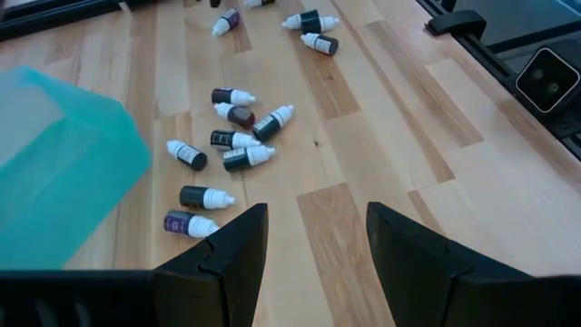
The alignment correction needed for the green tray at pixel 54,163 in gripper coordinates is 27.2 centimeters left and 5.1 centimeters down.
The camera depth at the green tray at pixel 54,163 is 31.9 centimeters.
